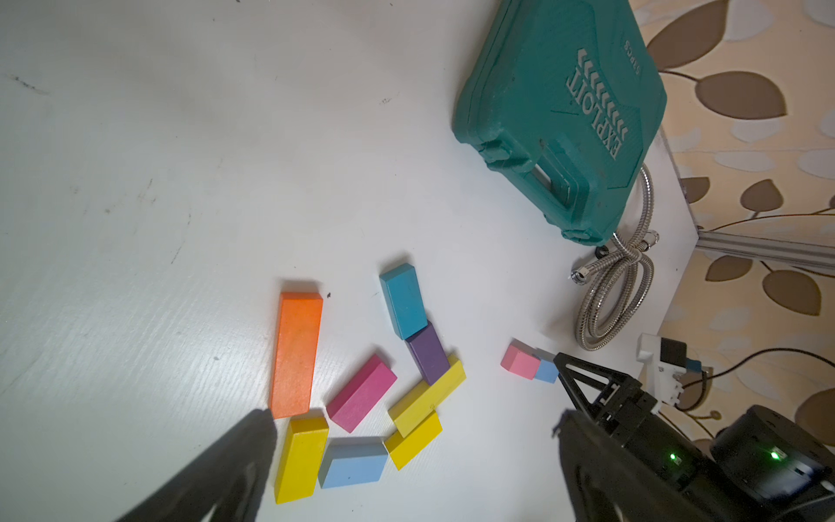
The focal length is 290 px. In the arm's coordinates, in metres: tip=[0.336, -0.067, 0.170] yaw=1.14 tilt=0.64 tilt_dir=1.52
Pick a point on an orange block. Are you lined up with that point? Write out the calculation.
Orange block: at (300, 314)
Where the gripper would land if lowered straight down: (301, 290)
Gap right in the image ≈ -0.004 m
Gap up in the image ≈ -0.014 m
Image right, in the arm's axes = (cos(yaw), sin(yaw)) = (cos(1.14), sin(1.14)) = (0.418, 0.909)
Image up, in the arm's axes = (-sin(yaw), cos(yaw)) = (-0.909, 0.418)
Move = gap right × image right + gap up × image up = -0.004 × (0.418, 0.909) + (-0.014) × (-0.909, 0.418) = (0.011, -0.009) m
Goal = tip + move = (0.336, -0.067) + (0.011, -0.009) = (0.347, -0.076) m
Length of the move = √(0.011² + (-0.009)²) = 0.014 m
Lined up (within 0.02 m)? 0.014 < 0.02, so yes
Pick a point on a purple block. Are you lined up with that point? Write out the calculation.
Purple block: at (424, 343)
Where the gripper would land if lowered straight down: (301, 290)
Gap right in the image ≈ 0.106 m
Gap up in the image ≈ -0.070 m
Image right, in the arm's axes = (cos(yaw), sin(yaw)) = (cos(1.14), sin(1.14)) = (0.418, 0.909)
Image up, in the arm's axes = (-sin(yaw), cos(yaw)) = (-0.909, 0.418)
Move = gap right × image right + gap up × image up = 0.106 × (0.418, 0.909) + (-0.070) × (-0.909, 0.418) = (0.108, 0.067) m
Goal = tip + move = (0.336, -0.067) + (0.108, 0.067) = (0.444, 0.000) m
Length of the move = √(0.108² + 0.067²) = 0.127 m
Lined up (within 0.02 m)? 0.127 ≥ 0.02, so no
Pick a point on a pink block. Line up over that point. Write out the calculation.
Pink block: at (372, 381)
Where the gripper would land if lowered straight down: (301, 290)
Gap right in the image ≈ 0.051 m
Gap up in the image ≈ -0.089 m
Image right, in the arm's axes = (cos(yaw), sin(yaw)) = (cos(1.14), sin(1.14)) = (0.418, 0.909)
Image up, in the arm's axes = (-sin(yaw), cos(yaw)) = (-0.909, 0.418)
Move = gap right × image right + gap up × image up = 0.051 × (0.418, 0.909) + (-0.089) × (-0.909, 0.418) = (0.102, 0.009) m
Goal = tip + move = (0.336, -0.067) + (0.102, 0.009) = (0.438, -0.058) m
Length of the move = √(0.102² + 0.009²) = 0.102 m
Already lined up (within 0.02 m)? 0.102 ≥ 0.02, so no
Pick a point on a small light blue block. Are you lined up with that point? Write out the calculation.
Small light blue block: at (401, 290)
Where the gripper would land if lowered straight down: (301, 290)
Gap right in the image ≈ 0.080 m
Gap up in the image ≈ -0.014 m
Image right, in the arm's axes = (cos(yaw), sin(yaw)) = (cos(1.14), sin(1.14)) = (0.418, 0.909)
Image up, in the arm's axes = (-sin(yaw), cos(yaw)) = (-0.909, 0.418)
Move = gap right × image right + gap up × image up = 0.080 × (0.418, 0.909) + (-0.014) × (-0.909, 0.418) = (0.046, 0.067) m
Goal = tip + move = (0.336, -0.067) + (0.046, 0.067) = (0.382, 0.000) m
Length of the move = √(0.046² + 0.067²) = 0.081 m
Lined up (within 0.02 m)? 0.081 ≥ 0.02, so no
